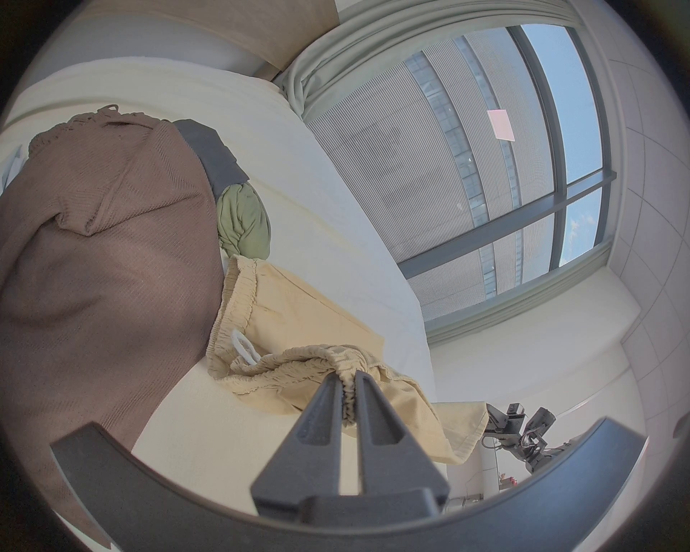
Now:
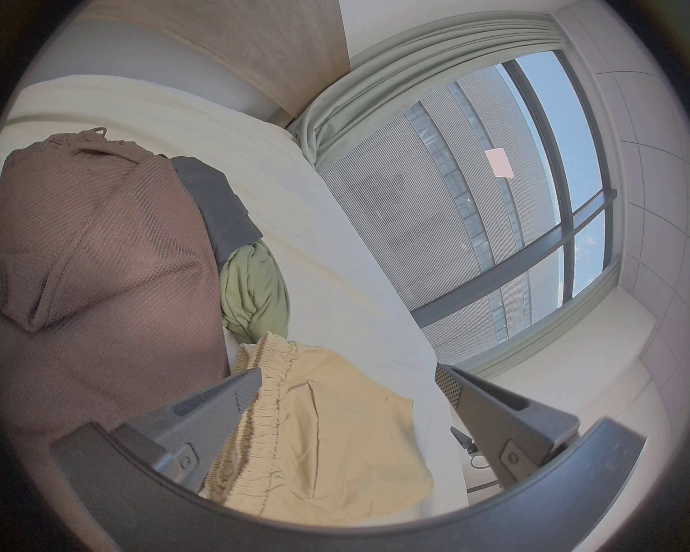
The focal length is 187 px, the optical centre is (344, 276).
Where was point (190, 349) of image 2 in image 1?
[196, 250]
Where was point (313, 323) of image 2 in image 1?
[293, 251]
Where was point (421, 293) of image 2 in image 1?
[412, 248]
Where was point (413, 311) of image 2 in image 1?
[401, 262]
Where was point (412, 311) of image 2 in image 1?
[399, 263]
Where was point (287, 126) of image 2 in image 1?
[273, 79]
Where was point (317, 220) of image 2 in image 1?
[301, 169]
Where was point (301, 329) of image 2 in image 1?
[282, 254]
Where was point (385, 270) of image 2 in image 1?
[374, 221]
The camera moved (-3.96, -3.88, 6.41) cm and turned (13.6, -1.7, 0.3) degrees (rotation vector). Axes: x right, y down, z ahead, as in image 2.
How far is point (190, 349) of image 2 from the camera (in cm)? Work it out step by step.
In image 1: (196, 250)
Lens distortion: too large to triangulate
Depth: about 10.5 cm
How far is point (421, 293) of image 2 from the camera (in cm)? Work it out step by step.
In image 1: (412, 248)
Lens distortion: small
With the camera's turn undone = (412, 248) rotated by (-13.6, 1.7, -0.3) degrees = (418, 292)
Shift in x = 418 - 421 = -3 px, too small to triangulate
Depth: about 142.1 cm
